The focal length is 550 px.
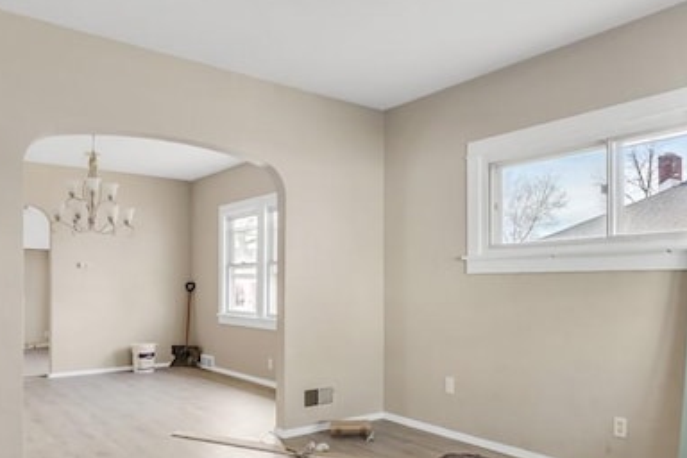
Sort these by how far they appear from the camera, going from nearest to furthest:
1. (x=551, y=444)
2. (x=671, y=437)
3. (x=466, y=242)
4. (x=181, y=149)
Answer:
(x=671, y=437)
(x=551, y=444)
(x=466, y=242)
(x=181, y=149)

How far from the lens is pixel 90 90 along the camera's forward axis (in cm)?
343

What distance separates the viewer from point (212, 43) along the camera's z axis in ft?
12.0

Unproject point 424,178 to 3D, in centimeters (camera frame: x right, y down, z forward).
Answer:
(67, -41, 469)

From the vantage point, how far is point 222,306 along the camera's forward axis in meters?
7.43

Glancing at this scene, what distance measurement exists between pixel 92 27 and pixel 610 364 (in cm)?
377

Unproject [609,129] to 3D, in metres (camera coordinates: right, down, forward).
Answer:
(1.62, -0.59, 3.53)

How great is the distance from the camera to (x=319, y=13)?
329cm

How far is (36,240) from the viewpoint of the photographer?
27.0 feet

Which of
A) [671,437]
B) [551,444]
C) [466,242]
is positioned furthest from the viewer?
[466,242]

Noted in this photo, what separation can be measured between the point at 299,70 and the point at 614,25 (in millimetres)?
2054

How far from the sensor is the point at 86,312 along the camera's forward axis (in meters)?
7.07

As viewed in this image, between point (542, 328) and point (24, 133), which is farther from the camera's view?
point (542, 328)

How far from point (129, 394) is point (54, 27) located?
12.5 feet

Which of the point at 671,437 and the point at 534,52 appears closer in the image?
the point at 671,437

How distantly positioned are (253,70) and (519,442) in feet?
10.8

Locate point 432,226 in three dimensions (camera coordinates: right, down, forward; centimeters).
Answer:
(72, -1, 459)

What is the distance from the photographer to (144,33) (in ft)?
11.4

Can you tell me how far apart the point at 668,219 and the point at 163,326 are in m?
6.55

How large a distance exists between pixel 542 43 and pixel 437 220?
148cm

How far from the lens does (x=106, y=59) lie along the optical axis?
351 centimetres

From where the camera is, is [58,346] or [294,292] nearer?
[294,292]

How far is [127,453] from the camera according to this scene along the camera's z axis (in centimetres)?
367
